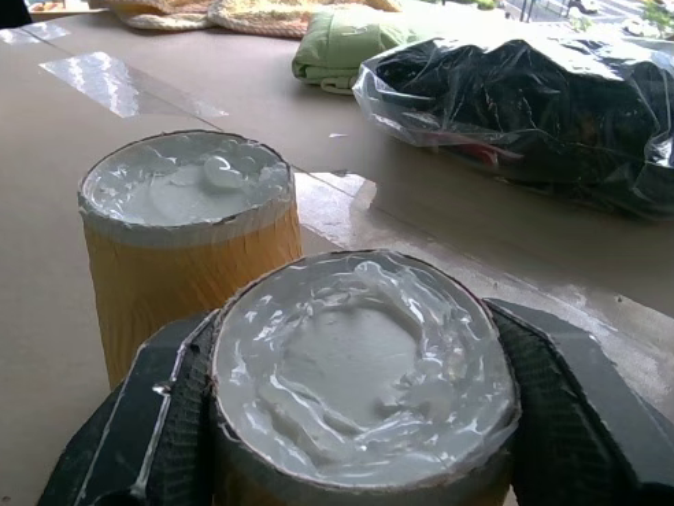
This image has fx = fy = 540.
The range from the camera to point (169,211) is 12.4 centimetres.
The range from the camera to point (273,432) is 7.4 centimetres.
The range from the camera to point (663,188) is 26.4 centimetres.
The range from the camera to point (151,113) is 37.2 centimetres.
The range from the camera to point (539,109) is 27.4 centimetres.
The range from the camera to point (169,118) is 36.3 centimetres.
